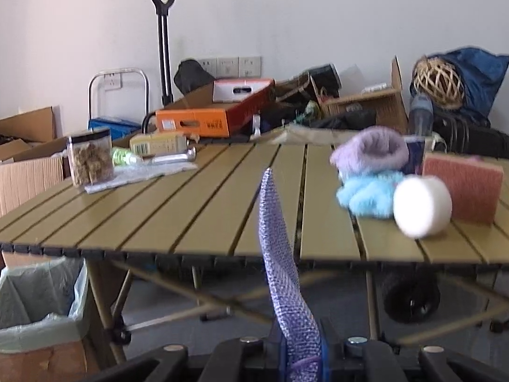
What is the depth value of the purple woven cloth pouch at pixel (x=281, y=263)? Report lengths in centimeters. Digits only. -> 13.5
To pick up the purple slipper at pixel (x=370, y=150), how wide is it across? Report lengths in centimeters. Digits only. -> 5.6
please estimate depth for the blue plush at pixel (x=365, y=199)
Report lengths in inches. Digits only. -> 15.0
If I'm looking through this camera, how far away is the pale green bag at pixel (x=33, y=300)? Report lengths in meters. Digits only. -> 0.566
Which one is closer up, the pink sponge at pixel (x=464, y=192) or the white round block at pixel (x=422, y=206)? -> white round block
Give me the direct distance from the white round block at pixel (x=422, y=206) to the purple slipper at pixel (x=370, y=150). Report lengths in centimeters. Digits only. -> 11.7
